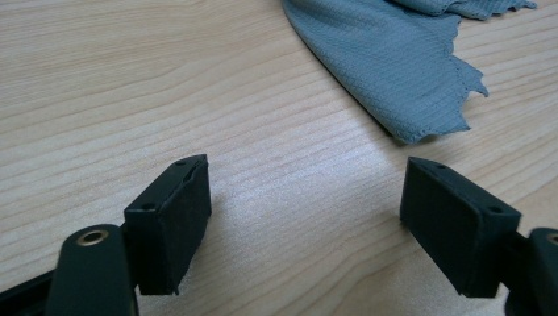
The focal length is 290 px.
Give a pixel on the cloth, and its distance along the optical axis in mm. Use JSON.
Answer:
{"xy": [396, 67], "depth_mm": 129}

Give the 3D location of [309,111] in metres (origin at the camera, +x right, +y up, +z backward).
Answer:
(0.014, 0.021, -0.129)

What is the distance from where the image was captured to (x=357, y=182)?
11.2cm

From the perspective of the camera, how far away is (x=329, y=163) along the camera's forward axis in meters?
0.116

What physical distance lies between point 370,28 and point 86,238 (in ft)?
0.467

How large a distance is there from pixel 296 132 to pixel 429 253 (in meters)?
0.068

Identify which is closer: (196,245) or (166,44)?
(196,245)

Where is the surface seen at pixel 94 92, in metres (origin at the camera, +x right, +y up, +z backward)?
(-0.085, 0.030, -0.131)

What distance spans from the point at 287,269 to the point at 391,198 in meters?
0.048

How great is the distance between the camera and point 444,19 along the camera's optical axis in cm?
16.6

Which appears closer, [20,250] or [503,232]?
[503,232]

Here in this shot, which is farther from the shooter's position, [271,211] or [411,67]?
[411,67]

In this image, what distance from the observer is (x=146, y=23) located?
0.157m

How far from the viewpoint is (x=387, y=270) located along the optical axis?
96 mm

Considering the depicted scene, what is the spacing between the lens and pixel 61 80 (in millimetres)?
134

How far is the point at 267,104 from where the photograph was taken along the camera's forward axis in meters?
0.130

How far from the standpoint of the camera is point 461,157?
4.71 inches

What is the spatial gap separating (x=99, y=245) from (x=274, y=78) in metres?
0.104
